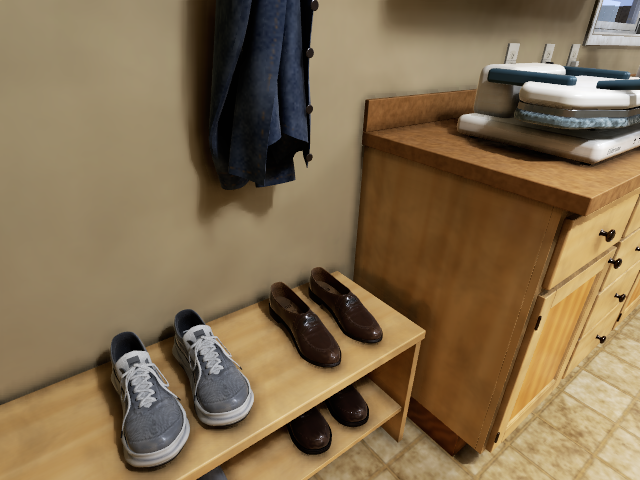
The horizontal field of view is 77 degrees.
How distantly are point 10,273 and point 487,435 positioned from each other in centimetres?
121.5

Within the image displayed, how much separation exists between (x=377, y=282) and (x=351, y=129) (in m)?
0.497

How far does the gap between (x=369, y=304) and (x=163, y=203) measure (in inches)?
24.90

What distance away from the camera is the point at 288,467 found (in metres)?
1.053

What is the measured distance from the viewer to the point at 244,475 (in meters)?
1.031

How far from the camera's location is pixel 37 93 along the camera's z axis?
68.6 centimetres

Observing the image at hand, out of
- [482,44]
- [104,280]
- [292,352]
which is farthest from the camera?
[482,44]

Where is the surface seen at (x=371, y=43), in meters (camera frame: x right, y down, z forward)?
(0.138, -0.525, 1.081)

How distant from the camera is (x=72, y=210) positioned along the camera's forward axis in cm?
78.9

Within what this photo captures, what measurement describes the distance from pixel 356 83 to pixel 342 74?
0.189ft

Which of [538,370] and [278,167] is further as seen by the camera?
[538,370]

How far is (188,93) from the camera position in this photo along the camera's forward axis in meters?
0.839

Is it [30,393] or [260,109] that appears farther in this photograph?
[30,393]

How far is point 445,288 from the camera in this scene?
3.630 feet

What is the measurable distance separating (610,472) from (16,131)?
5.751 feet

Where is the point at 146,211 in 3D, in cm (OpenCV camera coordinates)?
(-37.7, -6.2, 88.0)

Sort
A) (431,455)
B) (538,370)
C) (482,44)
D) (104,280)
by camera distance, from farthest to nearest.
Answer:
(482,44), (431,455), (538,370), (104,280)

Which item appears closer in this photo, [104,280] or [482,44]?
[104,280]

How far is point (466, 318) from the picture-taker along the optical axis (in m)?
1.077

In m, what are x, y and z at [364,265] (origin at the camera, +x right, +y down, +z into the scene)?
(0.149, 0.086, 1.359)

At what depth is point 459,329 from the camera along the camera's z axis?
3.627ft

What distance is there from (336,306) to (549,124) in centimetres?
66.6

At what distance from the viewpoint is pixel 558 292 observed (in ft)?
3.104
